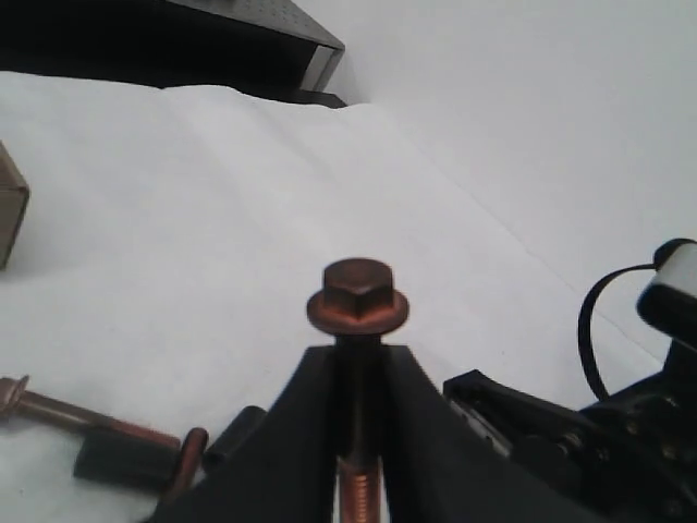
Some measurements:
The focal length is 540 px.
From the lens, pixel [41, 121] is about 0.366 m away.
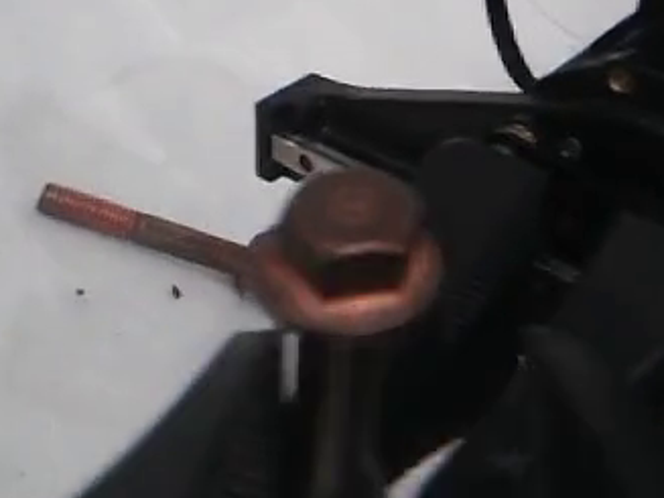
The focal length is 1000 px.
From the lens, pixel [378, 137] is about 0.193 m away.
